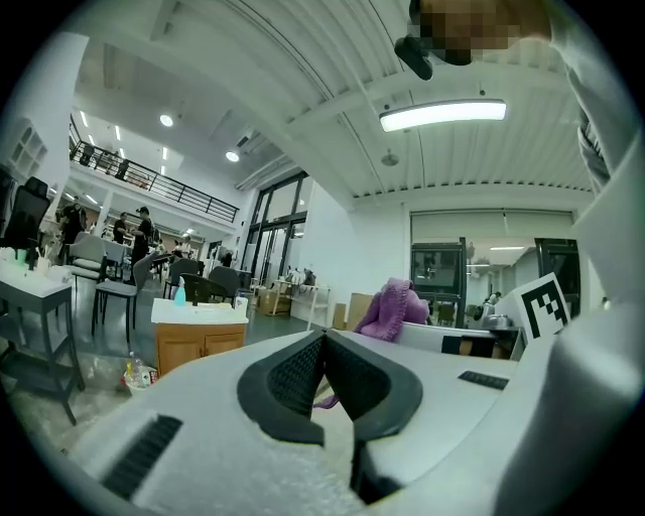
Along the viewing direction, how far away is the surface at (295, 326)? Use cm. Around 251.2 centimetres.
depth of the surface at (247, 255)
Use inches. It's 221.4 inches away.
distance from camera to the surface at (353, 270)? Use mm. Roughly 2831 millimetres from the viewpoint.
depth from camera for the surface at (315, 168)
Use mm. 2041 millimetres from the camera.
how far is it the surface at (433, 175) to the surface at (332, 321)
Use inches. I'd say 121.4 inches.
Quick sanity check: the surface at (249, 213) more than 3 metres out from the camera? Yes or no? yes
